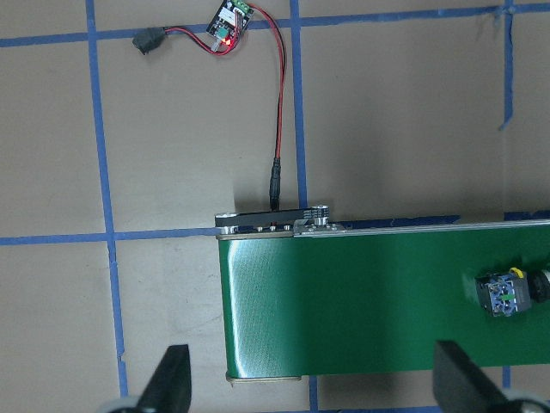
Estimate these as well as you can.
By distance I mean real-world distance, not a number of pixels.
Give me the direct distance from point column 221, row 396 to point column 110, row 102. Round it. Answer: Around 39 centimeters, point to point.
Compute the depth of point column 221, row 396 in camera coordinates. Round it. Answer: Around 51 centimeters.
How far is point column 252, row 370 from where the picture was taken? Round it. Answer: 42 centimeters, roughly.
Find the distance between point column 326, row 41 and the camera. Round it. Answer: Roughly 46 centimeters.
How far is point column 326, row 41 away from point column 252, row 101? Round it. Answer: I'd say 11 centimeters.
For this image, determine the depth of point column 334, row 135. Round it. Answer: Close to 47 centimeters.
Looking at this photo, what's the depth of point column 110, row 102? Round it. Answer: Depth: 48 centimeters.
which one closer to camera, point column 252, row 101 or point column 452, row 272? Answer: Closer: point column 452, row 272
